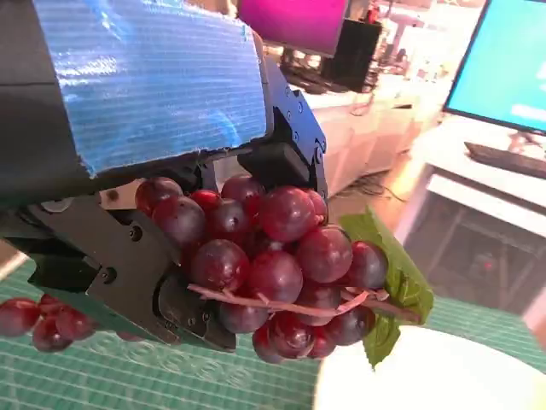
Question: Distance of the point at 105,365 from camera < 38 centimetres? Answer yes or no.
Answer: Yes

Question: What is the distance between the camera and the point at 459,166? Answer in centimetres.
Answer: About 100.3 centimetres.

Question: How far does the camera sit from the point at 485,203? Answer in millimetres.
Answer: Close to 1011 millimetres.

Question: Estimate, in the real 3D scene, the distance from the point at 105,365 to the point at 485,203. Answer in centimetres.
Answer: approx 109.1 centimetres

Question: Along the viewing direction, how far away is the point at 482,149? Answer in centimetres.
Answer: Depth: 108.1 centimetres.

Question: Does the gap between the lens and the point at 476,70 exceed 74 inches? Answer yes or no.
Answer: No

